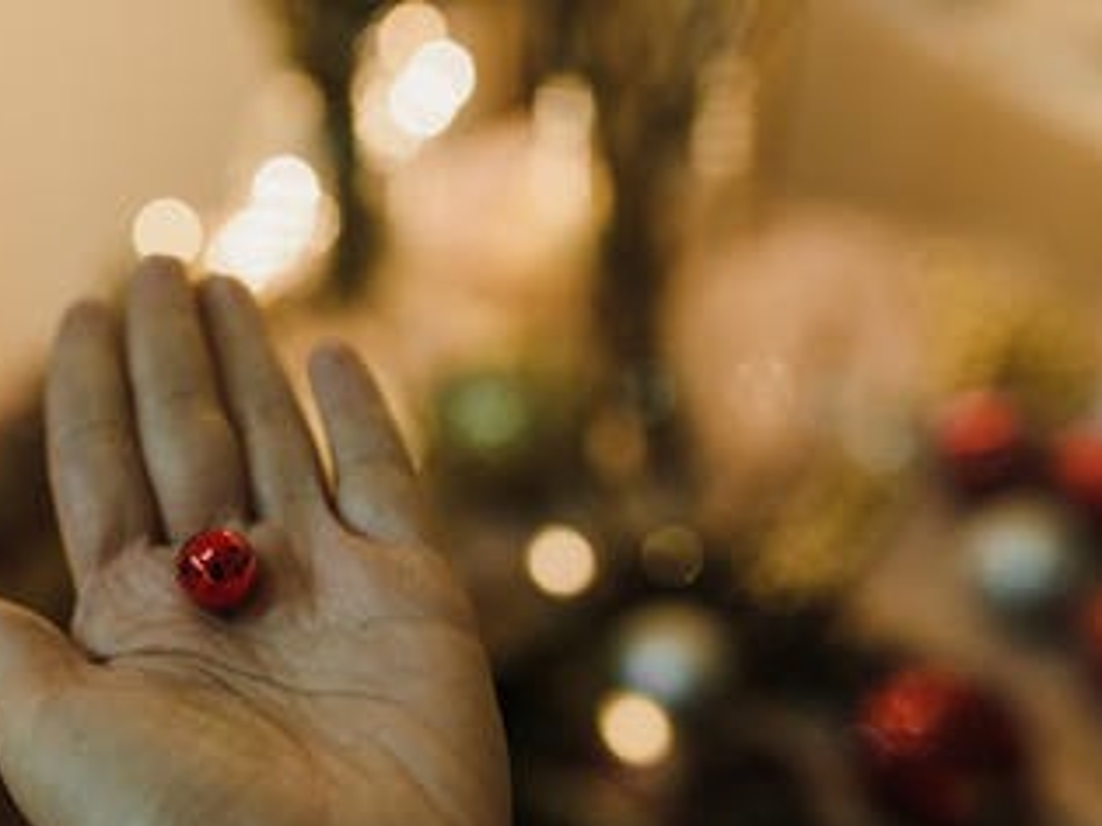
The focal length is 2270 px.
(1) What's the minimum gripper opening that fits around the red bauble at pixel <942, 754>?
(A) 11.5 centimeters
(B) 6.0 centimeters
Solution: B
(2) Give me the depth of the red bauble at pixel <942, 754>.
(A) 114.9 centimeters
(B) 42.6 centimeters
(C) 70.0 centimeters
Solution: C
